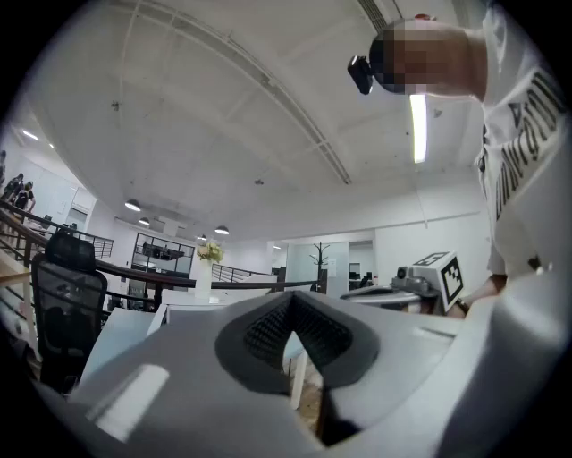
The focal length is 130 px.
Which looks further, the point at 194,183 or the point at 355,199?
the point at 194,183

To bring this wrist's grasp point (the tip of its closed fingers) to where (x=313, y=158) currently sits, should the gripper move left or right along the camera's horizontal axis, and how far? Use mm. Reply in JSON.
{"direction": "right", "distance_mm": 526}

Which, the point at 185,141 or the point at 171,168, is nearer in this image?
the point at 185,141

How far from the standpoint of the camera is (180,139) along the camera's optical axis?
7.094 feet

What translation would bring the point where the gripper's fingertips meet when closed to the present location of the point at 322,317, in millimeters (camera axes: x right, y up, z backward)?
(12, -1, 39)

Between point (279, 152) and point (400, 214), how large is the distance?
287.8cm

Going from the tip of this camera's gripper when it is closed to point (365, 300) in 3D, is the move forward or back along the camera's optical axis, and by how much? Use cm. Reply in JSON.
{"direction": "forward", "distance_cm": 2.8}

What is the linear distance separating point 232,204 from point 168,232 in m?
3.271

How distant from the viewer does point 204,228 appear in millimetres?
5717

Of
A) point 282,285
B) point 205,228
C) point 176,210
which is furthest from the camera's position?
point 205,228

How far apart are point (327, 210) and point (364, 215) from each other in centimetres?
91.1

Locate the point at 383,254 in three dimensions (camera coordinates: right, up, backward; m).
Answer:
(1.927, -0.558, -2.372)

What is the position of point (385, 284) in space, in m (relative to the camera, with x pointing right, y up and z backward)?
(1.895, -1.116, -2.186)

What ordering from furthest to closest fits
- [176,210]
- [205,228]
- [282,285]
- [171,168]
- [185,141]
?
1. [205,228]
2. [176,210]
3. [171,168]
4. [185,141]
5. [282,285]

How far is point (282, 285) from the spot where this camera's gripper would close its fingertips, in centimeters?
197.2

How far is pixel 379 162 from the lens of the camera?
7.904 feet

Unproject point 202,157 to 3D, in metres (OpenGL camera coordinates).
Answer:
(-2.071, 1.664, -2.705)

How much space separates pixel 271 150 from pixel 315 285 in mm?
2785

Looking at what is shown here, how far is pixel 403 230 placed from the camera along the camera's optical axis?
2.264 meters

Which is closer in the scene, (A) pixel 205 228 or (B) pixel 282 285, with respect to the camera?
(B) pixel 282 285

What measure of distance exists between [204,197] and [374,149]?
5040 mm

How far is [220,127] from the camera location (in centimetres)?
202.8

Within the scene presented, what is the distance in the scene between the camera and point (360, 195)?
295.5cm

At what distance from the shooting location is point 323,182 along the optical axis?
342.0 centimetres

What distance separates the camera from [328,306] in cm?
7.5

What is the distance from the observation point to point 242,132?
218.4cm

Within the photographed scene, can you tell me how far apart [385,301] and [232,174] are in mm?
3868
